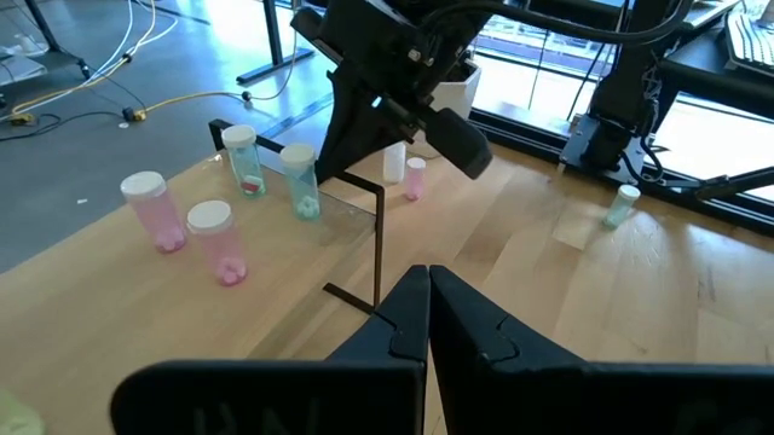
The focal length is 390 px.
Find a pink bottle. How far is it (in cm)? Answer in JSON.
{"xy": [415, 178], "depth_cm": 57.5}
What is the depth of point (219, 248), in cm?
26.1
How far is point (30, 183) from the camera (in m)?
1.900
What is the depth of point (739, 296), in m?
0.487
